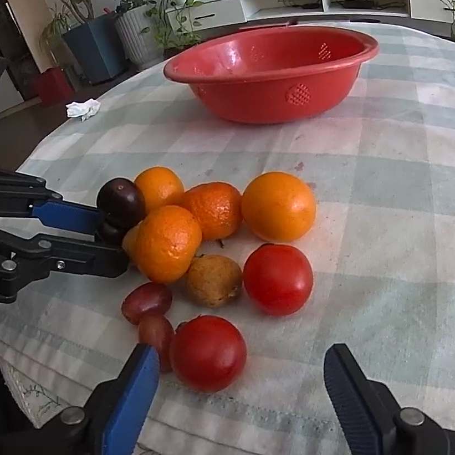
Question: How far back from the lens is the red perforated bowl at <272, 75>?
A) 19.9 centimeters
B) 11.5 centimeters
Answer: A

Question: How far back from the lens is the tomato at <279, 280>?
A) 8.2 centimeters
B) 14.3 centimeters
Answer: B

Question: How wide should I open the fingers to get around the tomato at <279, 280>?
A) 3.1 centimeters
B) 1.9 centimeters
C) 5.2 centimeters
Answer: A

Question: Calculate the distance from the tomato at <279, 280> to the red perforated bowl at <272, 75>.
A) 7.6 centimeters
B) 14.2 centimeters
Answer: B

